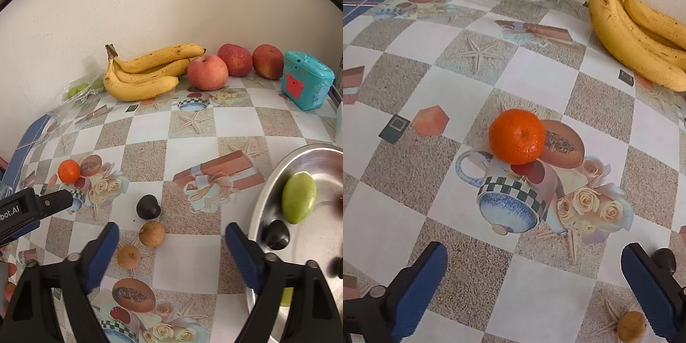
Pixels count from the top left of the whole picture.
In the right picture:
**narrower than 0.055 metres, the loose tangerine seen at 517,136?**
yes

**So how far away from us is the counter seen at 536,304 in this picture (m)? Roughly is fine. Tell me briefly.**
The depth is 0.14 metres.

